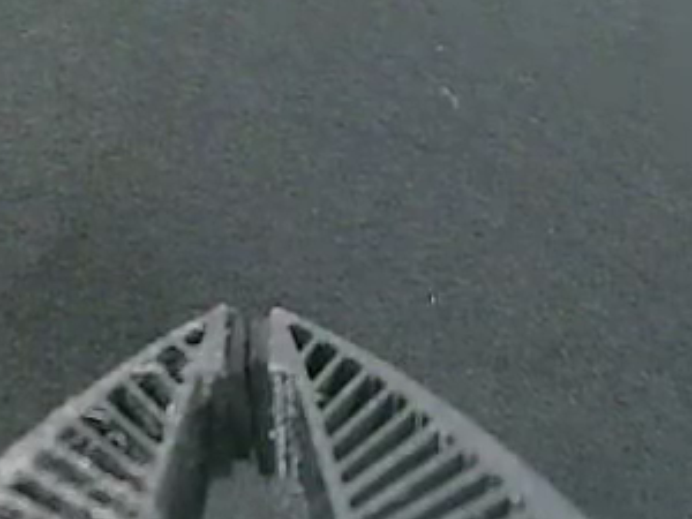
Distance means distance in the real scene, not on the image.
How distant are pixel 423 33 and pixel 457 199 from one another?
0.272 ft

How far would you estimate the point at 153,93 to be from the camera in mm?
333

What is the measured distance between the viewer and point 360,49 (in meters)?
0.362

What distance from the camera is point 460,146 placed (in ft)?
1.097

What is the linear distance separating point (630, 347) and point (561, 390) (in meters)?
0.027

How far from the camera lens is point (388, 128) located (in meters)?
0.336

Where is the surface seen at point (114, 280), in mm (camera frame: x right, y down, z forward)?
(-63, 6, 284)

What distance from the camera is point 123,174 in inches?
12.17

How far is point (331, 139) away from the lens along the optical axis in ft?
1.081

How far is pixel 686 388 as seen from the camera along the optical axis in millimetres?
284

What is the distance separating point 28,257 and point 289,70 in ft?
0.369

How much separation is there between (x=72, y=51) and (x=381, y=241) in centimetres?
12.6

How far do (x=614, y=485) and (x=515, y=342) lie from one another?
0.147 ft

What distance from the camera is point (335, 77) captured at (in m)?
0.349

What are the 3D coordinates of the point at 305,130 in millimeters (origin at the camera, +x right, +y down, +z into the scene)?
(-13, -41, 330)

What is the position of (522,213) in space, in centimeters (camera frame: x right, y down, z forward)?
(5.3, -1.4, 31.8)

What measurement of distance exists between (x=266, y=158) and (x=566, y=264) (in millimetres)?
95

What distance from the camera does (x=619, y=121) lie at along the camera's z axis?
35.3cm
